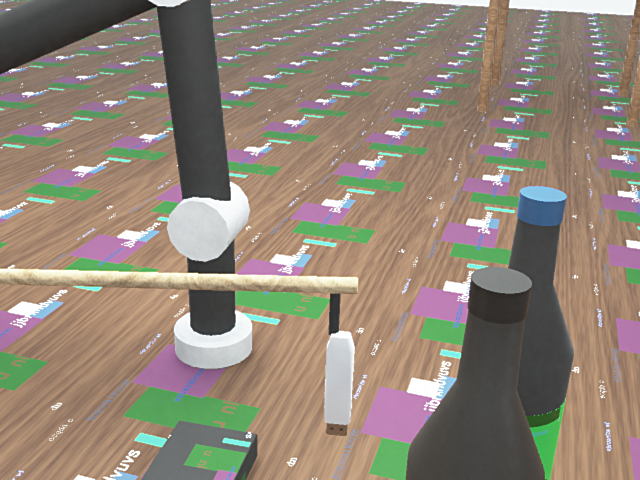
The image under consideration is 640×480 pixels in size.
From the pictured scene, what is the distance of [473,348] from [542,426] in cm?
18.4

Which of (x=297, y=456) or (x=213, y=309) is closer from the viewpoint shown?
(x=297, y=456)

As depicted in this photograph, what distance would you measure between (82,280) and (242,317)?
595mm

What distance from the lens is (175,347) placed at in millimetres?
844

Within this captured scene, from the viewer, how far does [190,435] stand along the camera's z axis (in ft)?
2.232

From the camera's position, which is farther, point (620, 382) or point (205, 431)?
point (620, 382)

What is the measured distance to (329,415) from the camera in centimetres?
28.7

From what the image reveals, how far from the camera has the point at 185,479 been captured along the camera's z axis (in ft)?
2.058

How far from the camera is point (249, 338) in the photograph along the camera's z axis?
84.4 centimetres

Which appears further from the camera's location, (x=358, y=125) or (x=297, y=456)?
(x=358, y=125)

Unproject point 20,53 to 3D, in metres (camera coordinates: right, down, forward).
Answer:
(-0.293, -0.182, 0.726)

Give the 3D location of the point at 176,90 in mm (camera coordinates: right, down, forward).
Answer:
(-140, -146, 724)

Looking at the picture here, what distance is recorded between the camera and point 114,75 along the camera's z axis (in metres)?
2.296

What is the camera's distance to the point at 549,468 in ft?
1.817

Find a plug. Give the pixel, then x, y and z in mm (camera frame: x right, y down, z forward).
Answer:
[338,383], at (7, 54, 281)

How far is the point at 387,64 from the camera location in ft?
8.560

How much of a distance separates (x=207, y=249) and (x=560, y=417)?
0.392 m

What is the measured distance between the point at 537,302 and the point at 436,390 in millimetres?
323
